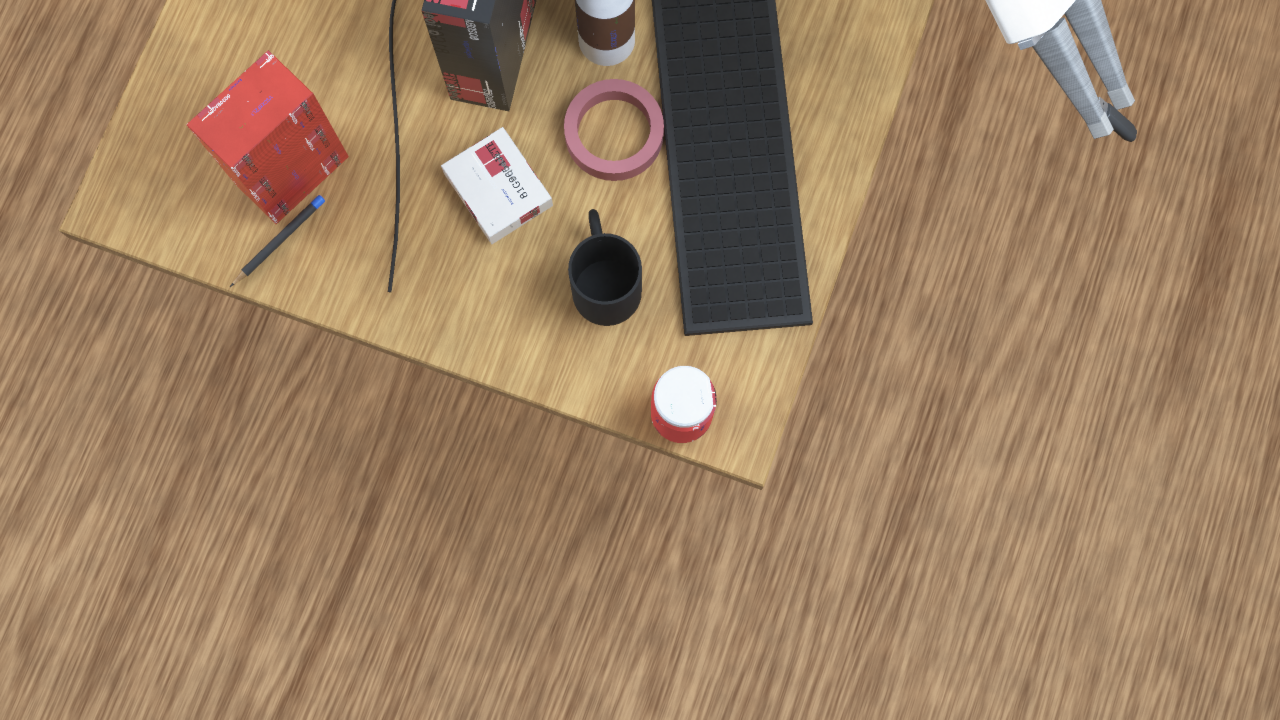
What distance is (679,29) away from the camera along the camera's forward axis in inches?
60.99

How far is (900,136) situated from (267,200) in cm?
115.7

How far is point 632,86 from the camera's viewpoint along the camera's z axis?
152.8cm

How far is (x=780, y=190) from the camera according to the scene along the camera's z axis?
151.6 centimetres

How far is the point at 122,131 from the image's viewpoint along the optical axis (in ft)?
5.061

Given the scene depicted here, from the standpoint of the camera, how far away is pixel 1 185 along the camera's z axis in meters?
2.281

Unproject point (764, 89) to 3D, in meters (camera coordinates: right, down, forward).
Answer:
(0.129, -0.281, 1.536)

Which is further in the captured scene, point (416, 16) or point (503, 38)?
point (416, 16)

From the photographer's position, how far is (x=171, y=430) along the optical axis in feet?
7.226

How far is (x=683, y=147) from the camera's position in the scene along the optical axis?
4.994 ft

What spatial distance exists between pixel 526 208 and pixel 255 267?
0.284 m

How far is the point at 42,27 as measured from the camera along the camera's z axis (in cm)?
233.5

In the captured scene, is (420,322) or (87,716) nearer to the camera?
(420,322)

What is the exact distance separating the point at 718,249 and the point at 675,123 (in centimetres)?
14.1

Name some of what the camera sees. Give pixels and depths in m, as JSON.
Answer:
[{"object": "mug", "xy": [605, 276], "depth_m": 1.507}]

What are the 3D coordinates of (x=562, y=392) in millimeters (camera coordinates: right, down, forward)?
(-78, 33, 1486)

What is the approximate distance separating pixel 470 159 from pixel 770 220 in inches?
12.31

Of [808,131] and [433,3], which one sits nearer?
[433,3]
